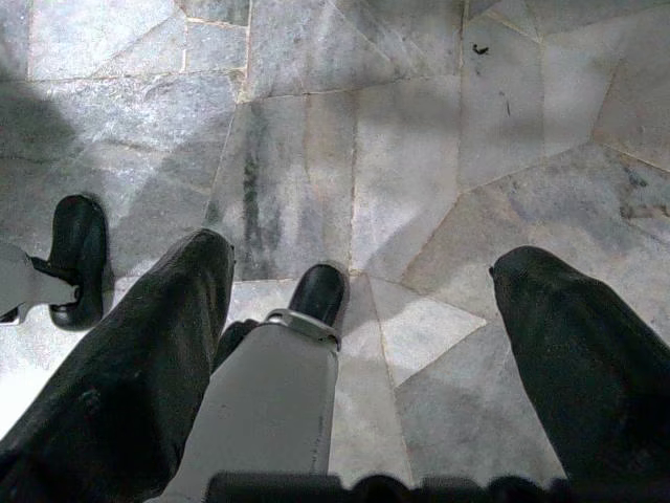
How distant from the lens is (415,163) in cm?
63.0

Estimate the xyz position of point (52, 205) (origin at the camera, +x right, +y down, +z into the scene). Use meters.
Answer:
(-0.416, -0.062, 0.626)

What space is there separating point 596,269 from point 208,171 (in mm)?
597

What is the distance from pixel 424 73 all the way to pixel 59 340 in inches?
26.62

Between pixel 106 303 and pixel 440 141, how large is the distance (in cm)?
55.1

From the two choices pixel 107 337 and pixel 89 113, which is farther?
pixel 89 113

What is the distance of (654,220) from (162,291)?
762 mm

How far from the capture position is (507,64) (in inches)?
24.52

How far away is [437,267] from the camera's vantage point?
2.079 ft

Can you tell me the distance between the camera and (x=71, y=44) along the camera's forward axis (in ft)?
2.027

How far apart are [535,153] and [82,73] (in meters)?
0.675

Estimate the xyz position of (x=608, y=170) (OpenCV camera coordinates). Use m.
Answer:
(0.408, -0.116, 0.633)

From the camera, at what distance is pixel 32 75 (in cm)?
61.9

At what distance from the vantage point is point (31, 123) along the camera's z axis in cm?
62.2

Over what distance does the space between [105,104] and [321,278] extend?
0.407 meters

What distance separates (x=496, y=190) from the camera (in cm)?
63.0

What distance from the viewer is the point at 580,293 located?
0.244 ft

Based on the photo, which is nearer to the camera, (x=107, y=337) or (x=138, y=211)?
(x=107, y=337)

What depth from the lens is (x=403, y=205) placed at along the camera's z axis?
2.075 feet

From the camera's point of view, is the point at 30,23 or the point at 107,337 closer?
the point at 107,337

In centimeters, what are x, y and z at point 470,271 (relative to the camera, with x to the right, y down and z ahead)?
(20.1, 3.6, 63.3)
